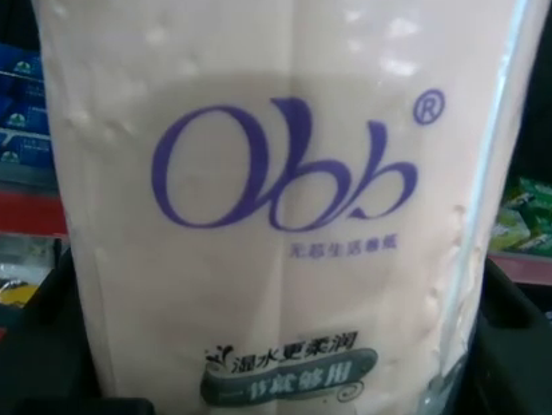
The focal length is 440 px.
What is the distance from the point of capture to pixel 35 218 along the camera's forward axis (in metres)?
0.352

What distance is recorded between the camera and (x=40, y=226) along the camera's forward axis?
35.7cm

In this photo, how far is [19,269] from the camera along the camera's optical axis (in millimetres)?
662

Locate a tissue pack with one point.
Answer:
(285,170)

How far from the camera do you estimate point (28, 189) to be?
0.342 meters

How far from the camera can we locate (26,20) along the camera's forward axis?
1.438ft

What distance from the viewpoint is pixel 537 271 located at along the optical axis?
699 millimetres

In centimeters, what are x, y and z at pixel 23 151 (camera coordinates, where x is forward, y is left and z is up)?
(33.3, 20.3, 4.5)

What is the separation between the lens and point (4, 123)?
0.314 metres

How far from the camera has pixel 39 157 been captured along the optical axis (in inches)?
13.45
